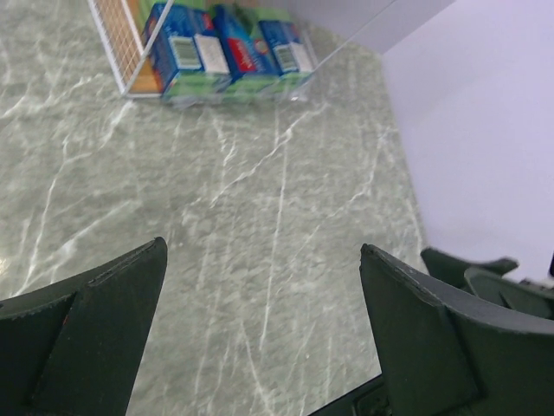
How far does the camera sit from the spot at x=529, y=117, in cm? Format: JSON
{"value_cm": 64.7}
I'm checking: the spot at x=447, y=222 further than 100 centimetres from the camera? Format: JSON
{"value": false}
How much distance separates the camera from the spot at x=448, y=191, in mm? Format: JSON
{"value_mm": 766}
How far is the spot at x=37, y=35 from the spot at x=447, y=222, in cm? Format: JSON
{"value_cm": 80.1}
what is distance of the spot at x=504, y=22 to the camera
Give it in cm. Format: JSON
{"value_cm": 67.5}
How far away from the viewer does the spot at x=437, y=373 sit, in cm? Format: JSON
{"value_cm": 7.9}
